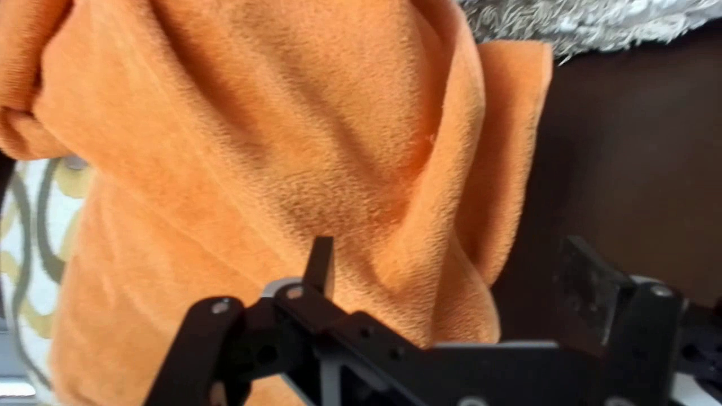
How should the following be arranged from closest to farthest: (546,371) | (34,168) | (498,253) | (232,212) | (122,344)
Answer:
1. (546,371)
2. (232,212)
3. (498,253)
4. (122,344)
5. (34,168)

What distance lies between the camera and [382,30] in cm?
22.4

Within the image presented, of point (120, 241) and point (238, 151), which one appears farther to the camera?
point (120, 241)

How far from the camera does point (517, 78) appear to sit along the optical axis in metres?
0.275

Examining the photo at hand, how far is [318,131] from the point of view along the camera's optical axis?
0.203m

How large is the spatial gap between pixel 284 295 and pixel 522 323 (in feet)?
1.168

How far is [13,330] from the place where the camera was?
0.366 m

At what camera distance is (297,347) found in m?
0.116

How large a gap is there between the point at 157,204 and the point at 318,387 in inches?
6.97

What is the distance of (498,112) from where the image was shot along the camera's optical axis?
0.270m

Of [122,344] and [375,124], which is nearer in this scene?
[375,124]

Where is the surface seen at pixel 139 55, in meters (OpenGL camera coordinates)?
(-0.110, 0.073, -0.203)

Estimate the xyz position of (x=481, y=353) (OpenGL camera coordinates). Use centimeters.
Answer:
(2.6, -3.3, -9.3)

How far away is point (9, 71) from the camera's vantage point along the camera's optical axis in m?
0.255

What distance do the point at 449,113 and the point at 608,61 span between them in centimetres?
26.3

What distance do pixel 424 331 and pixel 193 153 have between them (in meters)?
0.152

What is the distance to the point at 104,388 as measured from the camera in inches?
12.70
